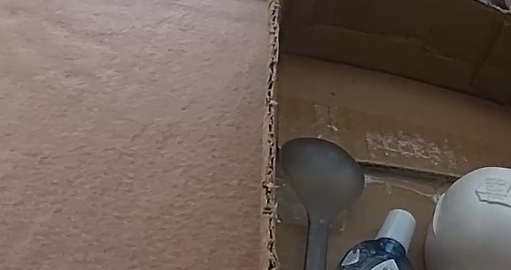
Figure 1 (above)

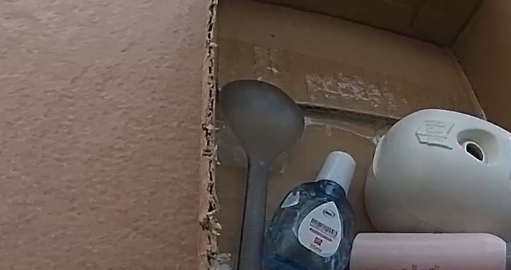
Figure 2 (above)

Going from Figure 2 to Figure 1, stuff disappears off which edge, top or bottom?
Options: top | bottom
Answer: bottom
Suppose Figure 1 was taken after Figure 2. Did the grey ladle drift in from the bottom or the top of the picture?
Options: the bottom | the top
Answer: the top
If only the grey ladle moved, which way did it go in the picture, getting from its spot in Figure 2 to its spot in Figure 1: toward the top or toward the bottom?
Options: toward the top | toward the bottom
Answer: toward the bottom
